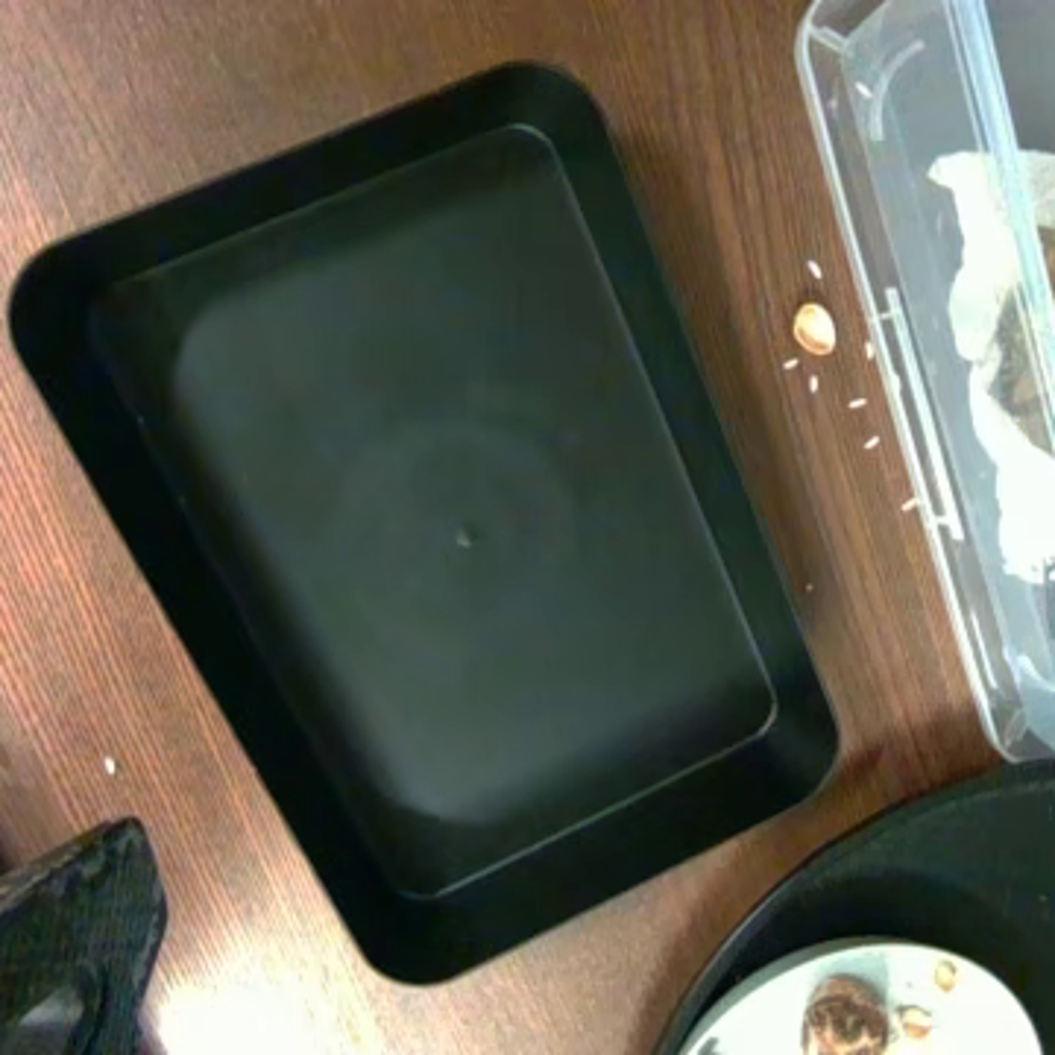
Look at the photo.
Please report the distance between the lens and the shallow black tray at (356, 353).
A) 26.8 inches
B) 13.0 inches
B
Quick question, how long is the shallow black tray at (356, 353)?
A) 11.1 inches
B) 7.8 inches
C) 5.4 inches
A
Looking at the picture, what's the actual width of the shallow black tray at (356, 353)?
A) 7.8 inches
B) 14.0 inches
A
